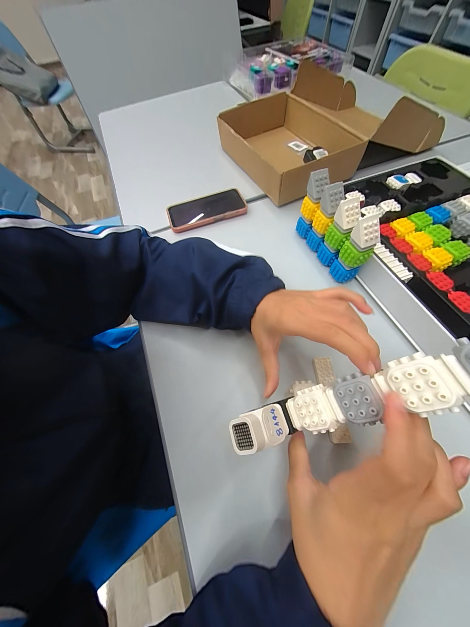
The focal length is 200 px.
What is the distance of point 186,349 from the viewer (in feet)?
1.033

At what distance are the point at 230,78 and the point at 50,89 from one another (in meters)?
1.677

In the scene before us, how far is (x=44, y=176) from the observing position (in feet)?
5.347

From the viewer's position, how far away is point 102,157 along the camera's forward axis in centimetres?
172.4

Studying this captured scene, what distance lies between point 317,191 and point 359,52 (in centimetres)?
228.9

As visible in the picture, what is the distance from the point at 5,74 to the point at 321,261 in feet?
8.323

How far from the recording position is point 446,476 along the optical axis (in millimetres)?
126

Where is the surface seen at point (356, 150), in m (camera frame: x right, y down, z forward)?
(0.240, -0.322, 0.394)

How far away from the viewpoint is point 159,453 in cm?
36.9

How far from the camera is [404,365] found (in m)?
0.136

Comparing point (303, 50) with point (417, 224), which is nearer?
point (417, 224)

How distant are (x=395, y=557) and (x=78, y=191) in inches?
87.94

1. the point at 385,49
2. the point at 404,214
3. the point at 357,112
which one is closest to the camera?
the point at 404,214

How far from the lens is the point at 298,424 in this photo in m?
0.187

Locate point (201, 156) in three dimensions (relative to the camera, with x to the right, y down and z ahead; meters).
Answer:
(-0.174, -0.804, 1.021)

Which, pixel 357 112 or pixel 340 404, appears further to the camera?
pixel 357 112

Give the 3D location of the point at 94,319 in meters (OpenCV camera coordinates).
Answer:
(-0.202, 0.008, 0.287)

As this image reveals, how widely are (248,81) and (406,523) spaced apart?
1050 millimetres

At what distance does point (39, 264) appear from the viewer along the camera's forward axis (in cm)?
21.5

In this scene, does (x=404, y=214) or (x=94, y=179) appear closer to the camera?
(x=404, y=214)

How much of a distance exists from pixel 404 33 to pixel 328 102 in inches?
59.76

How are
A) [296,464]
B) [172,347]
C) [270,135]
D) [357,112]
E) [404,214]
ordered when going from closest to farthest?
[296,464]
[172,347]
[404,214]
[270,135]
[357,112]

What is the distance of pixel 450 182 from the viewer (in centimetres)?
36.9
